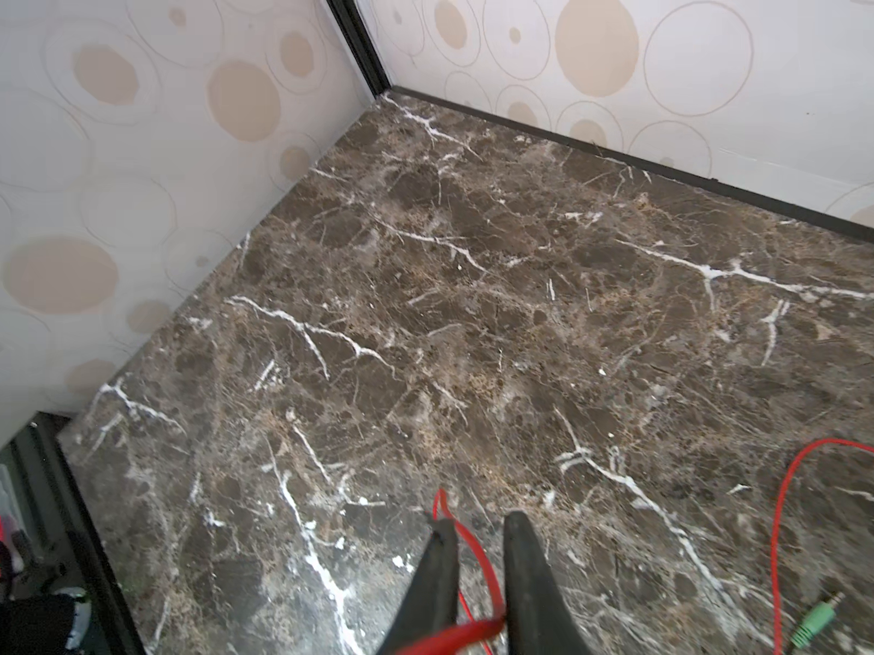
To touch the green plug at pixel [819, 617], the robot must shift its gripper 23.3 cm to the right, 19.4 cm down and 7.5 cm forward.
